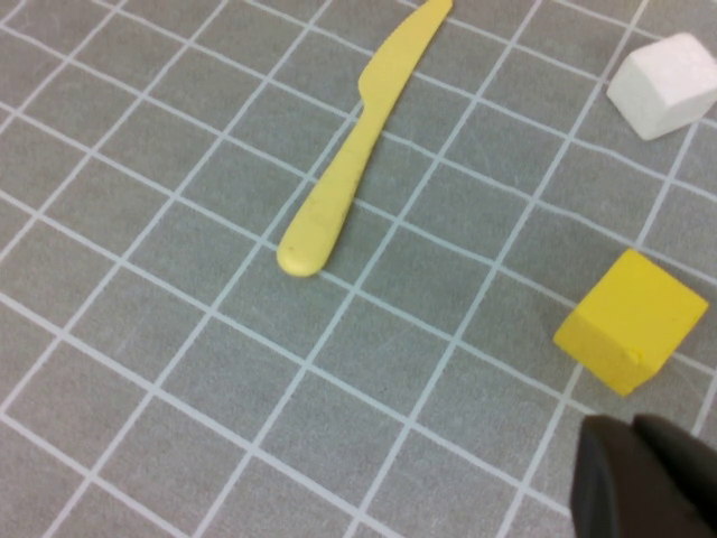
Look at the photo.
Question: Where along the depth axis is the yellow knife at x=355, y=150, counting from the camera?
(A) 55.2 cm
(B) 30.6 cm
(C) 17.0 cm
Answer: (B) 30.6 cm

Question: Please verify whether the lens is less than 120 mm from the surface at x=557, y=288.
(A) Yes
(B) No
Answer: (B) No

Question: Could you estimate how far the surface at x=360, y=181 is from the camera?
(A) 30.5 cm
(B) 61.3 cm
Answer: (A) 30.5 cm

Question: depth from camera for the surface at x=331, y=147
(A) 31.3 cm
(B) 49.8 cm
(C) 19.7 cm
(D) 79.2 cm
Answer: (A) 31.3 cm

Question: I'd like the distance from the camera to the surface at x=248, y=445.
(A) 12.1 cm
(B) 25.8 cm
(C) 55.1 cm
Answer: (B) 25.8 cm

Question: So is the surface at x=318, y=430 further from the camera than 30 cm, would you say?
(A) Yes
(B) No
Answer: (B) No

